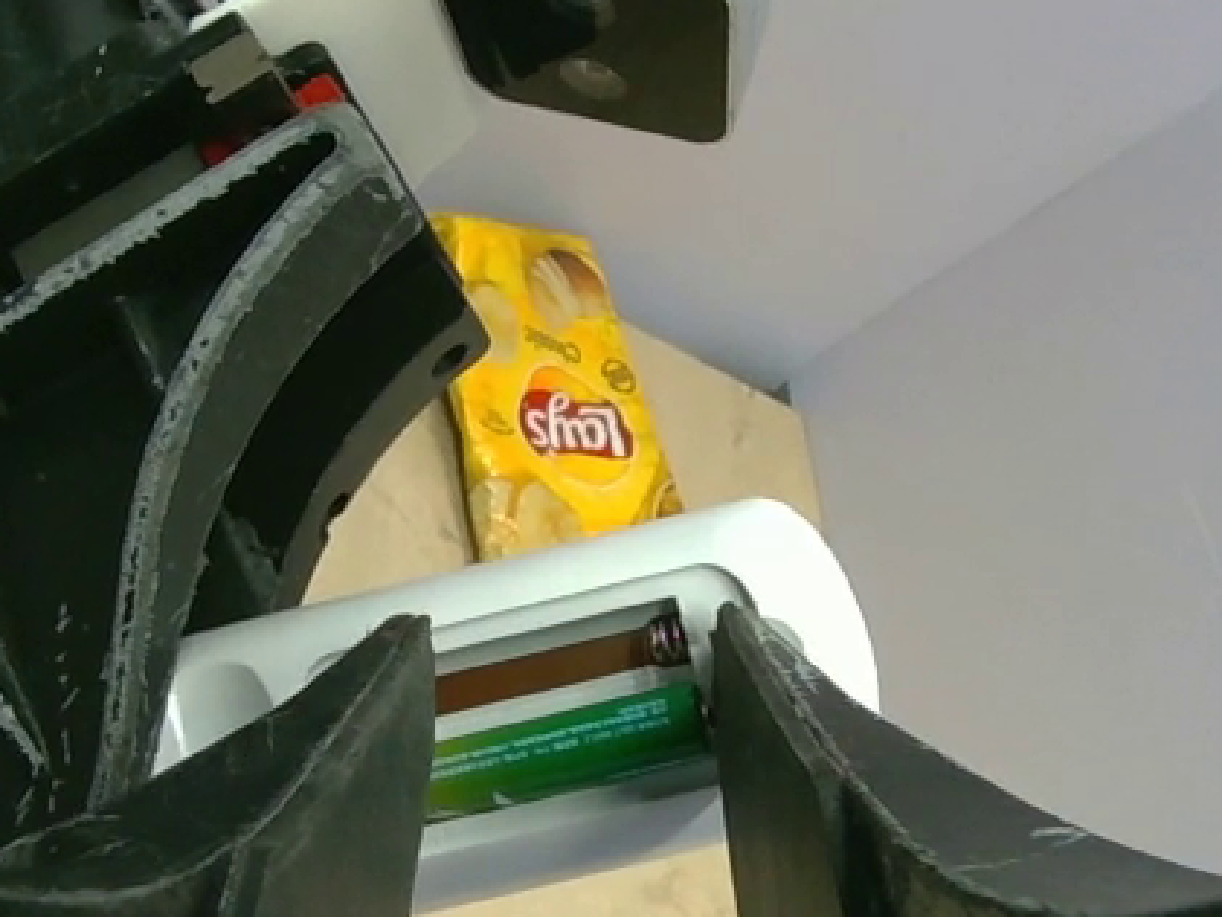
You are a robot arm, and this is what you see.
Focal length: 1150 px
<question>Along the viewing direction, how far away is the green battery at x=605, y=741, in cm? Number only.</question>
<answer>14.1</answer>
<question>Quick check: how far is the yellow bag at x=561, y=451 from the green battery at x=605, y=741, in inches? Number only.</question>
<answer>19.5</answer>
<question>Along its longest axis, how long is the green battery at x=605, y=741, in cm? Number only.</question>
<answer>3.5</answer>
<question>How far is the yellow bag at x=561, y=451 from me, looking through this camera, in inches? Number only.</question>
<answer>24.9</answer>
